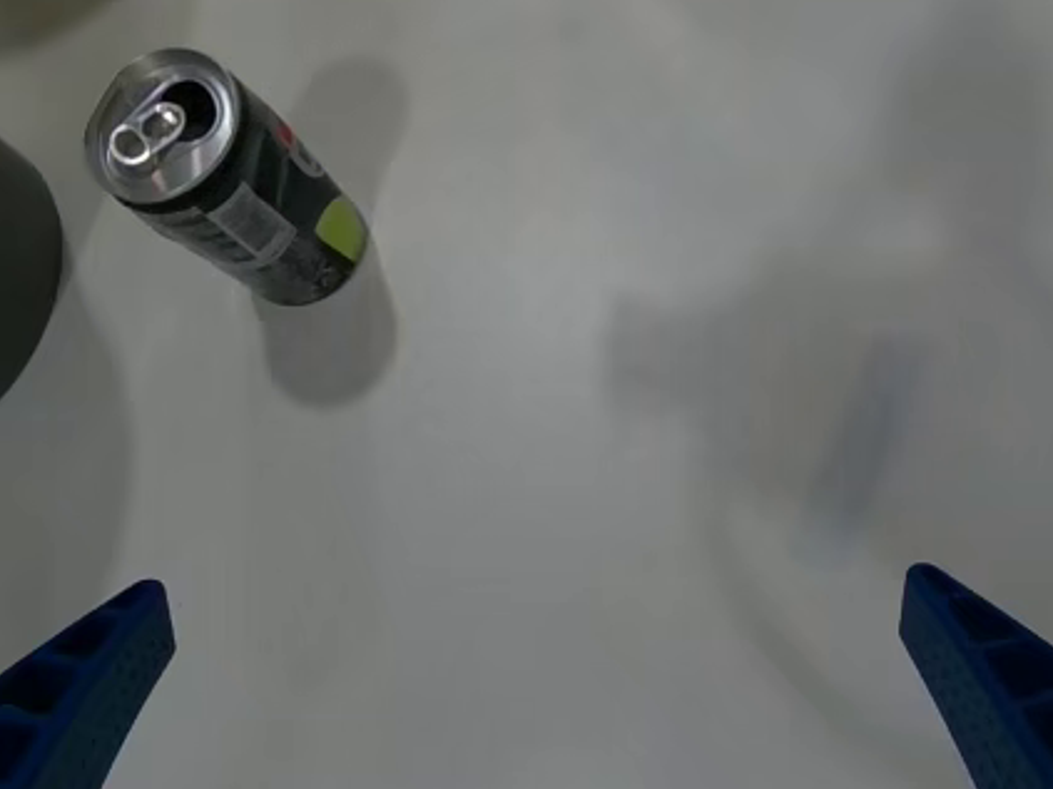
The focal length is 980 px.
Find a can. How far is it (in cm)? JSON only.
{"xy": [187, 148], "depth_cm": 29.3}
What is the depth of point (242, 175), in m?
0.303
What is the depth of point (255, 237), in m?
0.325
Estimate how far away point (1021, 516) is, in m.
0.310
